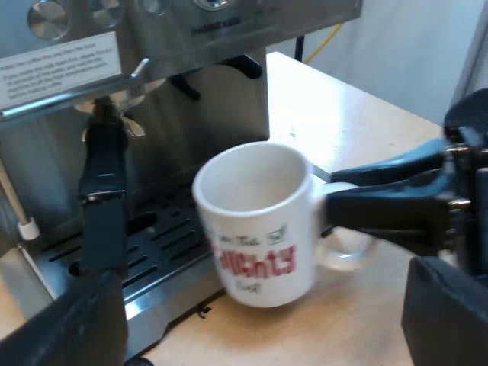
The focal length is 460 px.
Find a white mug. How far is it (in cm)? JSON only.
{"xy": [261, 213], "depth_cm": 28.0}
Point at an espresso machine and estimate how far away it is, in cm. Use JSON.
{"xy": [187, 56], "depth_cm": 28.9}
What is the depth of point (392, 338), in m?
0.409
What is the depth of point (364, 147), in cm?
64.8
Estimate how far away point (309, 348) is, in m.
0.397
